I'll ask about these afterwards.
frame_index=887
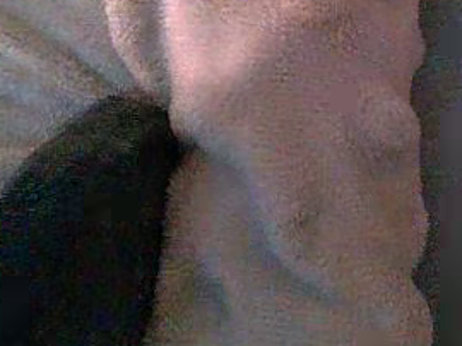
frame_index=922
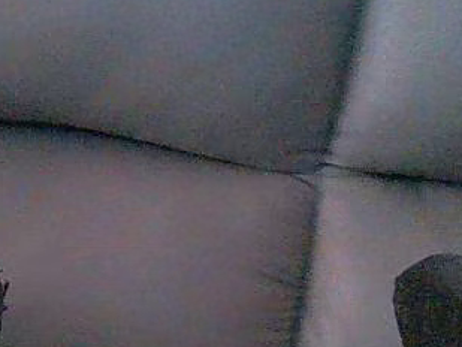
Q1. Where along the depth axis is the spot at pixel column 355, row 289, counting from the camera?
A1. 641 millimetres

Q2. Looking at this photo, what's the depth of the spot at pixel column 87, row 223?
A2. 643 millimetres

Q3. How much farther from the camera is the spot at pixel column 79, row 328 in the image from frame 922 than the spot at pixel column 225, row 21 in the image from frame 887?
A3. 543 millimetres

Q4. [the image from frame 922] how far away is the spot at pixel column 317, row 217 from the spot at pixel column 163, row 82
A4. 219 millimetres

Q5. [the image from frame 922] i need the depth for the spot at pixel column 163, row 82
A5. 635 millimetres

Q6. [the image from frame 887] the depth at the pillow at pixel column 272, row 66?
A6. 84 millimetres

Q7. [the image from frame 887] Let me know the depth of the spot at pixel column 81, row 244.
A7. 73 millimetres

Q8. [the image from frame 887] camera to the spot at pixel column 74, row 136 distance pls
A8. 86 millimetres

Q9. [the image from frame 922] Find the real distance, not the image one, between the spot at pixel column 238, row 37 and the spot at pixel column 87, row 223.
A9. 250 millimetres

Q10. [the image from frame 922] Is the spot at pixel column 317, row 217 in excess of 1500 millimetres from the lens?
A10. No

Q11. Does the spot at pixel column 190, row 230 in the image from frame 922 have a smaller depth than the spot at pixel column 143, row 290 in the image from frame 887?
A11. No

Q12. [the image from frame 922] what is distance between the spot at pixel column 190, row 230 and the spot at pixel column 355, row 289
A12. 184 millimetres

